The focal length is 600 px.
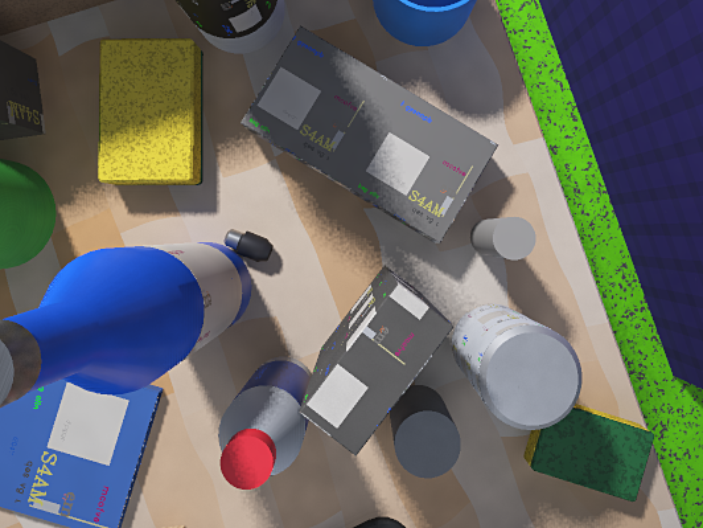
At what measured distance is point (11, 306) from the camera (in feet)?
1.671

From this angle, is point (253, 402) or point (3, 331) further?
point (253, 402)

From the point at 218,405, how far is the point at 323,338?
102 mm

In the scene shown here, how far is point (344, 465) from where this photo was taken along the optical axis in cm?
51.1

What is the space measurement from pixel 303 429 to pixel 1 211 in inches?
10.26

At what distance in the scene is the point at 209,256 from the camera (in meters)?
0.420

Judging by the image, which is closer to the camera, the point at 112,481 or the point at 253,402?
the point at 253,402

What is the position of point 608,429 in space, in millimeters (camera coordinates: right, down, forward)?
(202, 129, 479)

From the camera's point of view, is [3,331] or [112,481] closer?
[3,331]

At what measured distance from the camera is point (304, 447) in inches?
20.12

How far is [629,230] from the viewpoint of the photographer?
3.518 feet

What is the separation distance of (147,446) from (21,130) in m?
0.274

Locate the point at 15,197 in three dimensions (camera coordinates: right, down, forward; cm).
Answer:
(-24.7, -5.0, 44.7)

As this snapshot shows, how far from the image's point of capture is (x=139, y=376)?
1.005 feet

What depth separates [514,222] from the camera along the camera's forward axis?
0.411 metres

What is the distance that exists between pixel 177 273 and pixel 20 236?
8.06 inches

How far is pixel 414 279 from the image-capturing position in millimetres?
502
